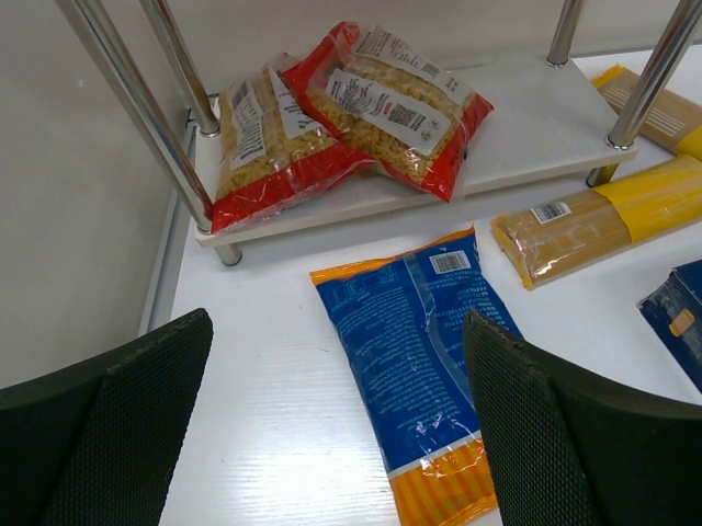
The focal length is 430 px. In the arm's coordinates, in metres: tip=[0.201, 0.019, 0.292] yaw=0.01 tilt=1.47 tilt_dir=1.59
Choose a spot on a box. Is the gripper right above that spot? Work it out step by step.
Box: pixel (671, 309)
Spot straight below the gripper: (374, 462)
Gap right in the image ≈ 0.281 m
Gap up in the image ≈ 0.120 m
Image right, in the arm's axes = (cos(yaw), sin(yaw)) = (cos(0.01), sin(0.01)) = (1.000, 0.010)
Image up, in the arm's axes = (-sin(yaw), cos(yaw)) = (-0.010, 1.000)
Move = gap right · image right + gap up · image up = 0.281 · (1.000, 0.010) + 0.120 · (-0.010, 1.000) = (0.280, 0.123) m
New position = tip + move = (0.201, 0.019) + (0.280, 0.123) = (0.481, 0.142) m
Length of the move = √(0.280² + 0.123²) = 0.306 m
Lined up (within 0.02 m)? 0.306 ≥ 0.02, so no
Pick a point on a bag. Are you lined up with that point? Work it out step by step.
Bag: pixel (381, 98)
Spot straight below the gripper: (374, 462)
Gap right in the image ≈ 0.021 m
Gap up in the image ≈ 0.313 m
Image right, in the arm's axes = (cos(yaw), sin(yaw)) = (cos(0.01), sin(0.01)) = (1.000, 0.010)
Image up, in the arm's axes = (-sin(yaw), cos(yaw)) = (-0.010, 1.000)
Move = gap right · image right + gap up · image up = 0.021 · (1.000, 0.010) + 0.313 · (-0.010, 1.000) = (0.018, 0.313) m
New position = tip + move = (0.201, 0.019) + (0.018, 0.313) = (0.219, 0.332) m
Length of the move = √(0.018² + 0.313²) = 0.314 m
Lined up (within 0.02 m)? 0.314 ≥ 0.02, so no
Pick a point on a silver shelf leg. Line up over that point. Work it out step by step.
Silver shelf leg: pixel (91, 22)
Spot straight below the gripper: (374, 462)
Gap right in the image ≈ -0.157 m
Gap up in the image ≈ 0.204 m
Image right, in the arm's axes = (cos(yaw), sin(yaw)) = (cos(0.01), sin(0.01)) = (1.000, 0.010)
Image up, in the arm's axes = (-sin(yaw), cos(yaw)) = (-0.010, 1.000)
Move = gap right · image right + gap up · image up = -0.157 · (1.000, 0.010) + 0.204 · (-0.010, 1.000) = (-0.159, 0.202) m
New position = tip + move = (0.201, 0.019) + (-0.159, 0.202) = (0.042, 0.221) m
Length of the move = √((-0.159)² + 0.202²) = 0.257 m
Lined up before the move (within 0.02 m)? 0.257 ≥ 0.02, so no
